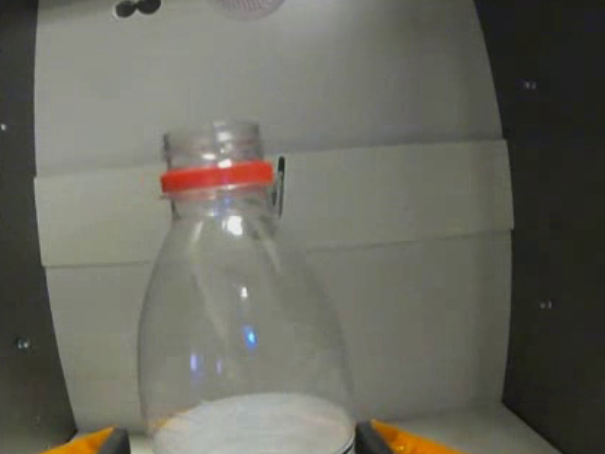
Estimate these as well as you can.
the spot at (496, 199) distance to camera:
11.9 in
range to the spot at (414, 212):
11.6 in
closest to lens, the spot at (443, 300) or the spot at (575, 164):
the spot at (575, 164)
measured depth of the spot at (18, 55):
10.4 in
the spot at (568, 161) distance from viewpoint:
9.3 in
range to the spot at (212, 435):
4.4 in
